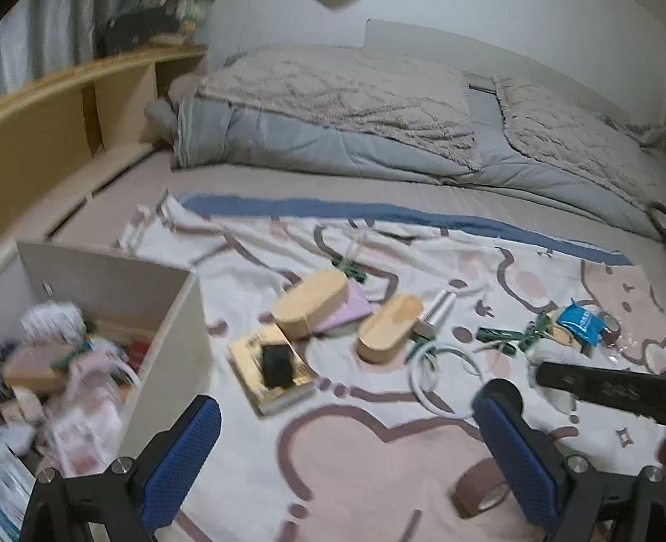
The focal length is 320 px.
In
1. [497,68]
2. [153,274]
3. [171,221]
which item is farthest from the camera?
[497,68]

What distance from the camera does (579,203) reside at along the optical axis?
643mm

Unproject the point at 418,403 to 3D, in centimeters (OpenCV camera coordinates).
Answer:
(7.5, 11.4, 25.0)

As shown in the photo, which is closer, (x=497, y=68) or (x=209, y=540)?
(x=209, y=540)

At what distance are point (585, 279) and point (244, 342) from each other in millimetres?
517

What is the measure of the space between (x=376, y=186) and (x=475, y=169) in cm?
25.0

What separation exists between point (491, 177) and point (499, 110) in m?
0.323

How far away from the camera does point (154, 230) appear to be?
15.46 inches

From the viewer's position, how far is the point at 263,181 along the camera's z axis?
0.617m

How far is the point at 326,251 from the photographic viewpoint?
0.402 meters

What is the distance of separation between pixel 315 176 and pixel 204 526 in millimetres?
632

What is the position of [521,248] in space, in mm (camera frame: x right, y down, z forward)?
(280, -41, 411)

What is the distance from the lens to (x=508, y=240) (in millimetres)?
427

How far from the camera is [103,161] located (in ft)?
2.245

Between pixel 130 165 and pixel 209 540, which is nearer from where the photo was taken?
pixel 209 540

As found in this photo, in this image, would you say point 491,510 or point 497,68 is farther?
point 497,68

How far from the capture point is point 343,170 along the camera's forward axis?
2.166 feet

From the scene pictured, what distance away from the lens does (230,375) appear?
10.49 inches

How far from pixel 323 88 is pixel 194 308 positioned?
0.630 m

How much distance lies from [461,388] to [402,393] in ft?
0.196

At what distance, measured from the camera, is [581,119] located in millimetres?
663

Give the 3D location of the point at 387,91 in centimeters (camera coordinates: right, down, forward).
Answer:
(12.5, -44.5, 67.8)

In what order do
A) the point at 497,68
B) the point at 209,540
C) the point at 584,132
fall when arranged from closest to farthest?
the point at 209,540 → the point at 584,132 → the point at 497,68
